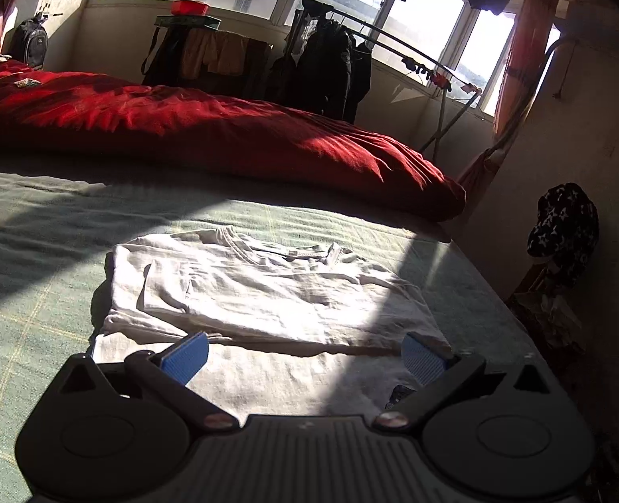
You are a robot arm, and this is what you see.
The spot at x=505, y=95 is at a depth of 143.0 centimetres.
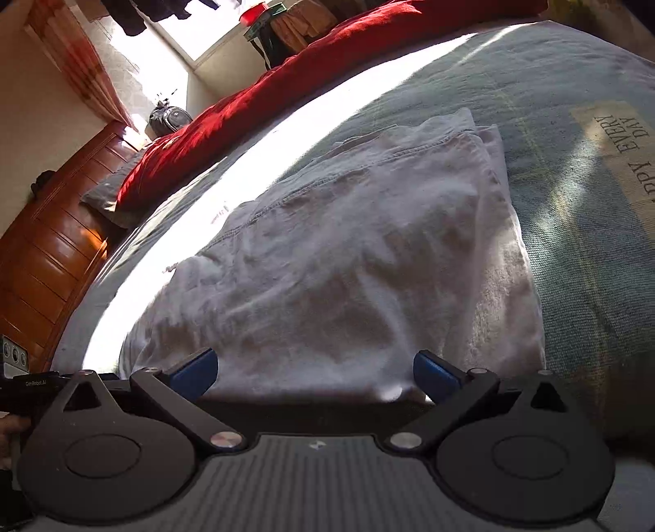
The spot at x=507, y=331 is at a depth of 11.6 centimetres.
